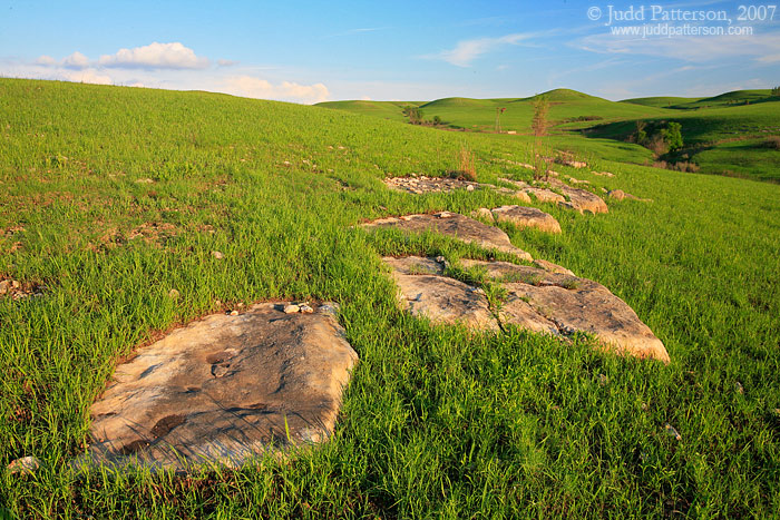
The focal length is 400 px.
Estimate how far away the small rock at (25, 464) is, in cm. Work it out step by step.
Edge pixels: (6, 468), (39, 463)
True size ≈ 15.5 cm
Size in the image = √((39 - 6)² + (468 - 463)²) = 33 px
Depth = focal length × true size / size in the image = 400 × 15.5 / 33 = 187.9 cm
